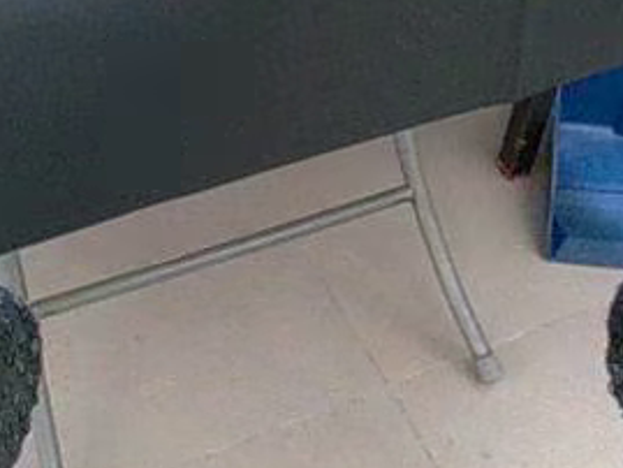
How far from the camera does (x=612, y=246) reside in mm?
1040

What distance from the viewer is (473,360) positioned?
1.003 meters

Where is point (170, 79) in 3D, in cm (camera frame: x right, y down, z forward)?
(-4.1, -4.5, 26.9)

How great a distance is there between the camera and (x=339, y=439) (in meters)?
0.935

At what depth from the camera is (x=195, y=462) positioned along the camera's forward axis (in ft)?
2.974

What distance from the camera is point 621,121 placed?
1100 mm

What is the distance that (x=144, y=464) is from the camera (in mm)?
900

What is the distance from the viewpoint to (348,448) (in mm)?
930

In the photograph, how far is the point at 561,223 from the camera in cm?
105.6

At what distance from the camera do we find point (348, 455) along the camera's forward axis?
92.5 centimetres
